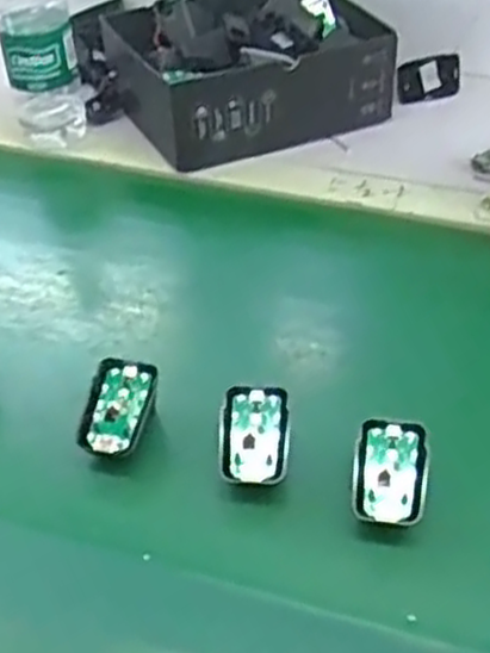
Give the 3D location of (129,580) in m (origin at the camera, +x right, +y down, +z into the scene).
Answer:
(-0.070, 0.154, 0.538)

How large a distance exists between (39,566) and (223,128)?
18.05 inches

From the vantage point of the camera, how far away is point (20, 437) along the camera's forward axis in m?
0.631

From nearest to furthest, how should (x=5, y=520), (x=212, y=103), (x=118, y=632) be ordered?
1. (x=118, y=632)
2. (x=5, y=520)
3. (x=212, y=103)

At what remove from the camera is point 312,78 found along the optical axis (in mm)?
862

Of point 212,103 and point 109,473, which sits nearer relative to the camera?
point 109,473

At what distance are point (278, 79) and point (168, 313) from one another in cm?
27.2

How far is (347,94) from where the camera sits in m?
0.894

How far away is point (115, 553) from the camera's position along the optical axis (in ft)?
1.822

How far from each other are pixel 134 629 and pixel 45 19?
0.595 meters

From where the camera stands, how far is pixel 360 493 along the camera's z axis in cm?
56.0

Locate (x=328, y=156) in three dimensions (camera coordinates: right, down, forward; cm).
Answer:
(8.1, -16.4, 87.8)

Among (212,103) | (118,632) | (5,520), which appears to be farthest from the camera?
(212,103)

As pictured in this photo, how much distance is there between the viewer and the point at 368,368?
0.691 m

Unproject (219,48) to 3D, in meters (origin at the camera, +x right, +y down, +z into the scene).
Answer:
(-0.024, -0.272, 0.896)

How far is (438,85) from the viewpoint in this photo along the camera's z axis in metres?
0.976

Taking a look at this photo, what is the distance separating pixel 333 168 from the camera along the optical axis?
86.8 centimetres

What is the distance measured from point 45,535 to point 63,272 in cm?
26.5

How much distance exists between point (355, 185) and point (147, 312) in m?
0.255

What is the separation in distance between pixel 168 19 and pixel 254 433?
1.589 feet

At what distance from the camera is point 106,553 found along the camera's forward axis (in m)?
0.555

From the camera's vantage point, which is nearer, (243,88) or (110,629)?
(110,629)

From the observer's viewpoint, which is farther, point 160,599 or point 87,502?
point 87,502
